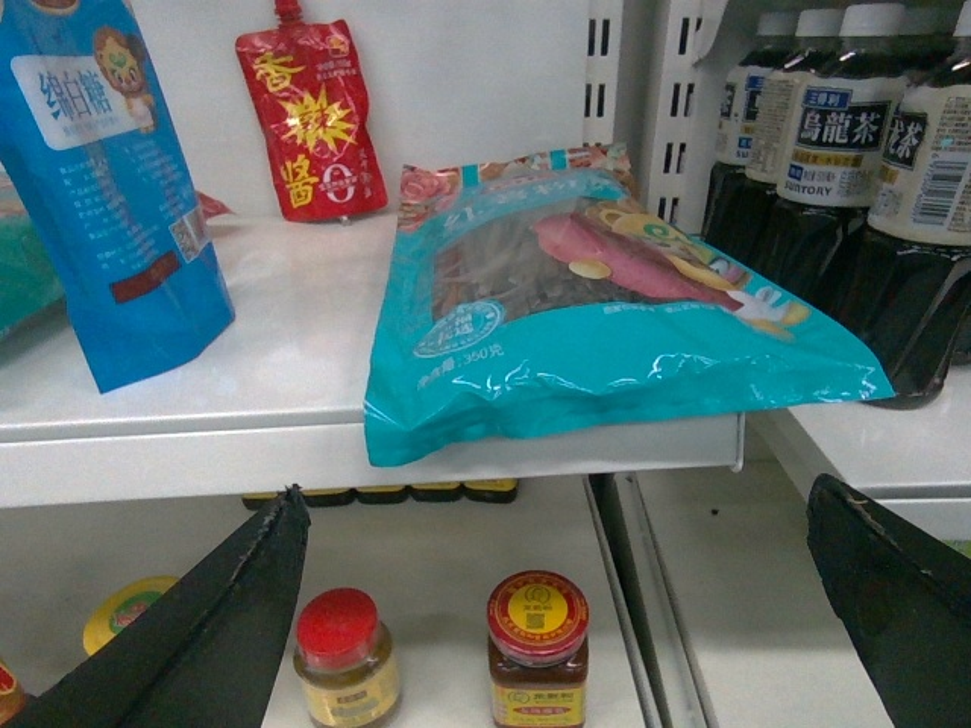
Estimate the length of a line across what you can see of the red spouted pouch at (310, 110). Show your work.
Real size: about 9.1 cm
Endpoints: (262, 124), (367, 94)
Size in pixels = sqrt((367 - 262)^2 + (124 - 94)^2) = 109 px
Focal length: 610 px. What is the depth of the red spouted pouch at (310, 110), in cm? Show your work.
Distance from the camera = focal length * real size / size in pixels = 610 * 9.1 / 109 = 50.9 cm
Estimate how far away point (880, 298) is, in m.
0.338
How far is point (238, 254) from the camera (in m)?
0.459
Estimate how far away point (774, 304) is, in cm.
28.7
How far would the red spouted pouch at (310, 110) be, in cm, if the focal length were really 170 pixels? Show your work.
Distance from the camera = focal length * real size / size in pixels = 170 * 9.1 / 109 = 14.2 cm
